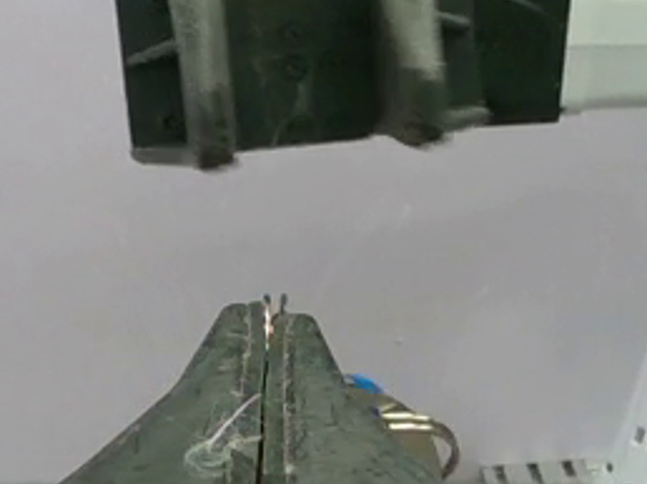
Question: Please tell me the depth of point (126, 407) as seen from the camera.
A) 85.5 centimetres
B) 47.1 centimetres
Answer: A)

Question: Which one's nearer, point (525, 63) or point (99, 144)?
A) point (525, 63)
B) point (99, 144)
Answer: A)

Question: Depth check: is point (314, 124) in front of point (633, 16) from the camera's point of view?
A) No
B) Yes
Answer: B)

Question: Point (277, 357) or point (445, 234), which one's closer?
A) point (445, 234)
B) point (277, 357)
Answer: B)

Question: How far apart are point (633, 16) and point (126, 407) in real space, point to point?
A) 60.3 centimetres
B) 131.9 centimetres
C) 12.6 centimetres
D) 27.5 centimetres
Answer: A)

